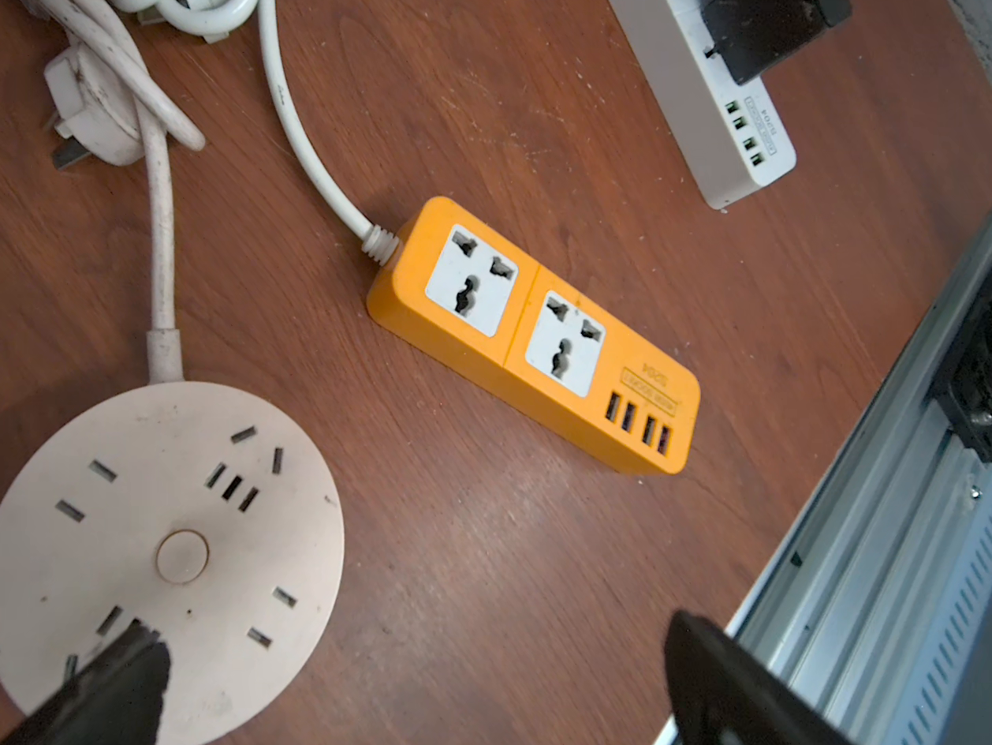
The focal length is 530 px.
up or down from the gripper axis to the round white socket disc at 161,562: down
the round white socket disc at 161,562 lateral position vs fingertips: left 8 cm
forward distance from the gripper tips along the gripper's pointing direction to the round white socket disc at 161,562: 5 cm
